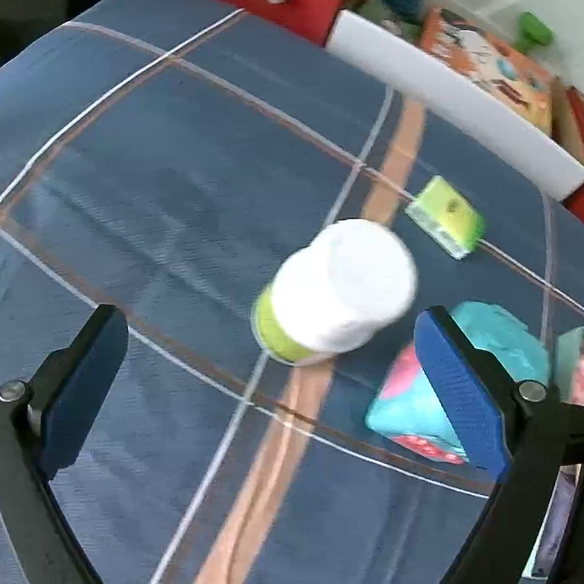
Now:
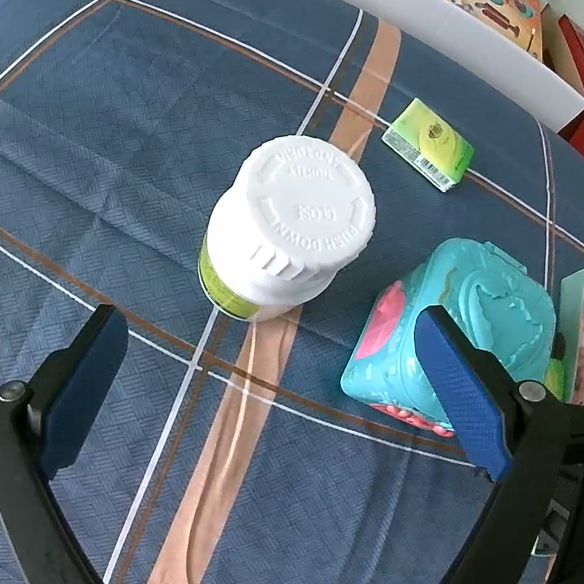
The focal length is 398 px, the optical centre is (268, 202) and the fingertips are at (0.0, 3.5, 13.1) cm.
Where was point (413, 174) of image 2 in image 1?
[432, 244]
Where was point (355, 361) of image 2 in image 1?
[380, 402]
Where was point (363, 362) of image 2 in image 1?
[387, 402]
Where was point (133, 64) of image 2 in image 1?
[190, 129]
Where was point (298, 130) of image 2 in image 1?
[337, 201]
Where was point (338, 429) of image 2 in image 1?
[364, 459]
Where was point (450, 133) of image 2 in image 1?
[466, 207]
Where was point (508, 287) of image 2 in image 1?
[511, 341]
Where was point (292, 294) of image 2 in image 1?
[341, 343]
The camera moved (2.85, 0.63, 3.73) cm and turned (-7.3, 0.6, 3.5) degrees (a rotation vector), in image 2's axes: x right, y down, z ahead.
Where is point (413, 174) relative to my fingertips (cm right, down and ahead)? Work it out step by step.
In image 1: (432, 244)
Lens distortion: too large to triangulate
Depth by eye ≈ 27.8 cm
Right of the camera ≈ 10.7 cm
Down from the camera ≈ -2.1 cm
From the fingertips = (right, down, depth) - fingertips = (10.7, -2.1, 27.8) - (0.0, 3.5, 13.1) = (10.7, -5.6, 14.7) cm
Would the fingertips close on that exact spot? no
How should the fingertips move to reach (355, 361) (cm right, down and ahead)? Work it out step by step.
In image 1: (380, 402)
Lens distortion: too large to triangulate
Depth by eye ≈ 19.3 cm
Right of the camera ≈ 4.6 cm
Down from the camera ≈ 8.3 cm
From the fingertips = (right, down, depth) - fingertips = (4.6, 8.3, 19.3) - (0.0, 3.5, 13.1) = (4.6, 4.8, 6.2) cm
Would the fingertips close on that exact spot? no
